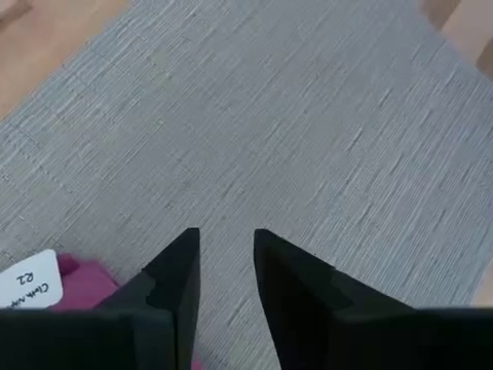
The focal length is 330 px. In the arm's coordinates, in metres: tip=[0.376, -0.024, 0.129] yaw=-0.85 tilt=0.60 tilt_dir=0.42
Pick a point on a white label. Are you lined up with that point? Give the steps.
White label: at (27, 287)
Going straight down, the gripper lands at: (180, 256)
Gap right in the picture ≈ -0.098 m
Gap up in the picture ≈ -0.021 m
Picture right, in the arm's axes = (cos(yaw), sin(yaw)) = (cos(-0.85), sin(-0.85)) = (0.660, -0.751)
Picture up, in the arm's axes = (-sin(yaw), cos(yaw)) = (0.751, 0.660)
Move = gap right × picture right + gap up × picture up = -0.098 × (0.660, -0.751) + (-0.021) × (0.751, 0.660) = (-0.080, 0.060) m
Goal = tip + move = (0.376, -0.024) + (-0.080, 0.060) = (0.296, 0.036) m
Distance to move = √((-0.080)² + 0.060²) = 0.100 m
Lined up (within 0.02 m)? 0.100 ≥ 0.02, so no
